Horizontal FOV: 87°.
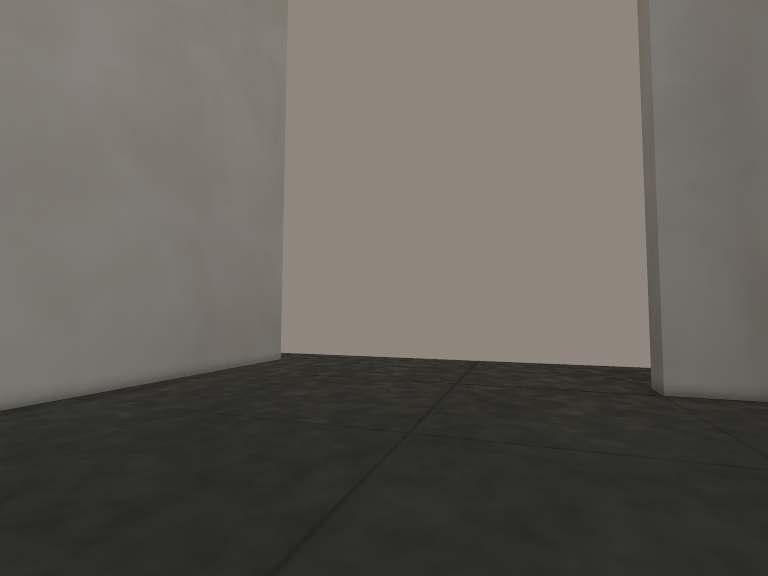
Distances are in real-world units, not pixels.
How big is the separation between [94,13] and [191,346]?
905 mm

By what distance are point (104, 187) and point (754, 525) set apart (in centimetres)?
130.7

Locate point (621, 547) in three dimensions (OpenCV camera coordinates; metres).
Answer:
(0.200, 0.219, 0.341)

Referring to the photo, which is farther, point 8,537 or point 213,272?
point 213,272

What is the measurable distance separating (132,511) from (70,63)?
3.386 feet

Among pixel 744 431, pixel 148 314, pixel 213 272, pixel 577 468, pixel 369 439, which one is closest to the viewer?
pixel 577 468

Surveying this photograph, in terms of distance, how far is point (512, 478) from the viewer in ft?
1.587

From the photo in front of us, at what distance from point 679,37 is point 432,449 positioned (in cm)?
117.1

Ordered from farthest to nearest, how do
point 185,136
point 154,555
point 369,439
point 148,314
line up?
point 185,136, point 148,314, point 369,439, point 154,555

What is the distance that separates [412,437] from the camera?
0.643m

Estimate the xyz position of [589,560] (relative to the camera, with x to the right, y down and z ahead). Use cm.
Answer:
(16.4, 21.8, 32.3)

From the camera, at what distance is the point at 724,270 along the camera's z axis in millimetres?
953

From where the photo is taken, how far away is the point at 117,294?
1036mm

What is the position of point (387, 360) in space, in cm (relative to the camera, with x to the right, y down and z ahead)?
(1.5, 30.5, 170.2)

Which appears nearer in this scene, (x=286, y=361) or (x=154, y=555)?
(x=154, y=555)

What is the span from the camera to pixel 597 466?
52.3 cm

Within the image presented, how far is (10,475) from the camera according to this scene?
486 mm

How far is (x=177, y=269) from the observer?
1.218 m

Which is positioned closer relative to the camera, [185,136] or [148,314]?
[148,314]

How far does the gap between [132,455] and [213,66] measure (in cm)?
130.1

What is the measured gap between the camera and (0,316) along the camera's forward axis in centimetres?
80.3

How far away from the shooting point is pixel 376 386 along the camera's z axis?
3.583ft

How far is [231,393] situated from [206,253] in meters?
0.548
